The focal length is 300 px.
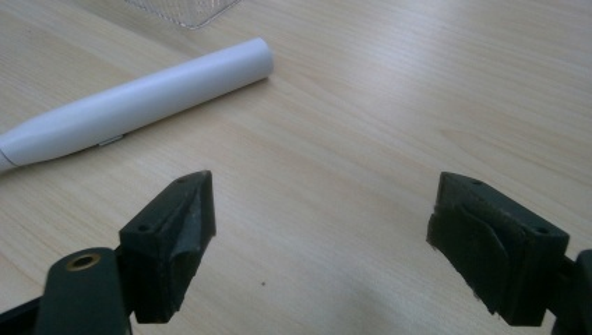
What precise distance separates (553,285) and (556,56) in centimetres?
25.7

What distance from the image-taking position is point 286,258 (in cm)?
14.1

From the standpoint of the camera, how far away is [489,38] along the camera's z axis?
0.813 ft

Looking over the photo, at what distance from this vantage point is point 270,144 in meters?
0.18

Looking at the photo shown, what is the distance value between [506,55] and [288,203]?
0.21m

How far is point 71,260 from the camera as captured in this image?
2.35 inches

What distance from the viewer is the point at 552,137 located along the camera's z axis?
19.1 centimetres

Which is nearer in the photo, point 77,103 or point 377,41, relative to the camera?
point 77,103

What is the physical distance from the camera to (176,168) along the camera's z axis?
0.17 m

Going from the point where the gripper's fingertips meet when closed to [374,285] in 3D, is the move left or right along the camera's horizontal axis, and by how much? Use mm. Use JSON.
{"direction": "right", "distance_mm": 27}

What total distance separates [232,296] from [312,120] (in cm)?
10.9

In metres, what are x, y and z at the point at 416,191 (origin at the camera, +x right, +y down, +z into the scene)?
(0.066, 0.013, 0.164)

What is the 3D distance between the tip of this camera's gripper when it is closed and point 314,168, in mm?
57

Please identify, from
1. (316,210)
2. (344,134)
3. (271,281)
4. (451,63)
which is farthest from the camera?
(451,63)

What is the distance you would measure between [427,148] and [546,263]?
124mm

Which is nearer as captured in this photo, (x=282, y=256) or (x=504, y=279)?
(x=504, y=279)

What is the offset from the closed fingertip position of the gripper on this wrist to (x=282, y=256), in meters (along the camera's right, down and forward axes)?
(-0.015, 0.035, 0.029)

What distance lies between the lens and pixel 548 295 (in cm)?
6.6

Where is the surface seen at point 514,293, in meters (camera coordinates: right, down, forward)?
(0.049, 0.028, 0.067)

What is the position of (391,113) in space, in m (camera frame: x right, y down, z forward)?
(0.062, -0.034, 0.195)

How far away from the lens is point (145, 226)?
0.06 m

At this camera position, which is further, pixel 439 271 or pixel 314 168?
pixel 314 168

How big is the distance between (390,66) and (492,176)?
103 millimetres

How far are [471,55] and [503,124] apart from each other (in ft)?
0.23

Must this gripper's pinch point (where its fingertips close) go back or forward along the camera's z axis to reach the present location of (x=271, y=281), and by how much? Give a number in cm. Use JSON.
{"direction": "forward", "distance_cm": 2.3}

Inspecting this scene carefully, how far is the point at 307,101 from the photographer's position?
19.8cm

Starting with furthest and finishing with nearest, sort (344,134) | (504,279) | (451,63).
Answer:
1. (451,63)
2. (344,134)
3. (504,279)
